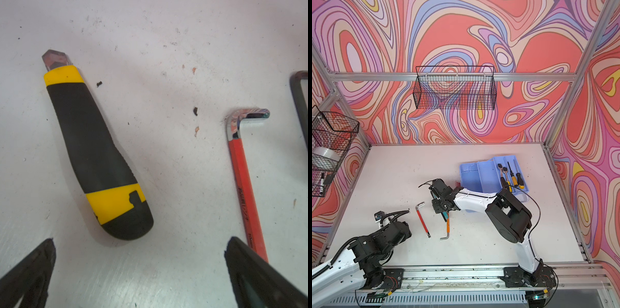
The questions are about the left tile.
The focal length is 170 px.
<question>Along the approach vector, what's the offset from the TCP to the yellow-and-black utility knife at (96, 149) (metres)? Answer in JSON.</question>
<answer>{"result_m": 0.056}</answer>
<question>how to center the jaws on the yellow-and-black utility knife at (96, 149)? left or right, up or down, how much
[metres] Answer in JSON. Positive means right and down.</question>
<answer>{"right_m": -0.030, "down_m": -0.031}</answer>
